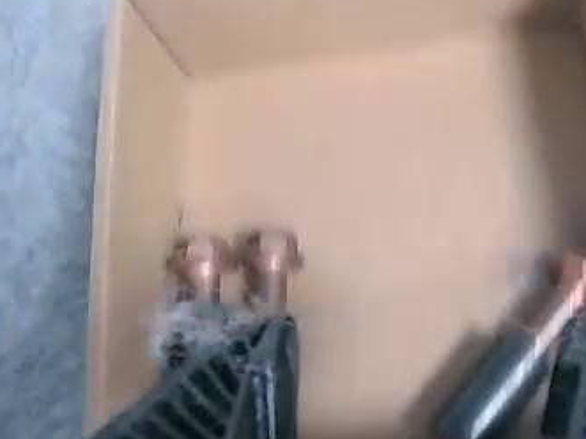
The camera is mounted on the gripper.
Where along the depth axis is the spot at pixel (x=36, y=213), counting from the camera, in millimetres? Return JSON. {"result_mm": 285}
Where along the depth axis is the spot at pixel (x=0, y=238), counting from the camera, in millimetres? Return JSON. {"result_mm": 284}
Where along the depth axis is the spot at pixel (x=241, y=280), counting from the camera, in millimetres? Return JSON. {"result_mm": 247}
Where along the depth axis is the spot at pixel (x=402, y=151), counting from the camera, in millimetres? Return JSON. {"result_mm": 263}
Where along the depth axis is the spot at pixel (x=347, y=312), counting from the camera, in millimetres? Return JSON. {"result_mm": 244}
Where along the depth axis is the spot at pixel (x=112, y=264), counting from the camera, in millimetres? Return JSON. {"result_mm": 211}
